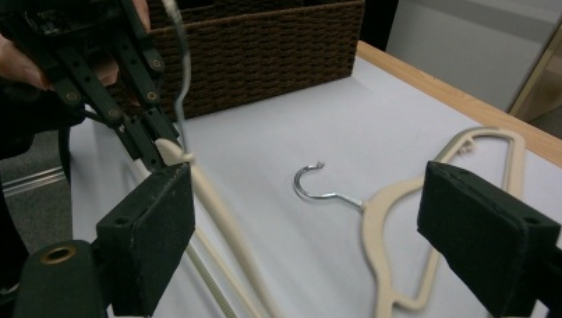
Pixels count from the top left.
pixel (467, 88) distance from lens	141.5 cm
camera-to-pixel (31, 197) distance	124.3 cm
pixel (370, 158) depth	36.1 cm
depth order pixel (480, 290) vs pixel (71, 141) - farther	Pixel (71, 141)
pixel (431, 159) depth (from camera)	35.8 cm
camera range to pixel (398, 165)	35.2 cm
pixel (431, 159) → pixel (71, 141) length	45.1 cm
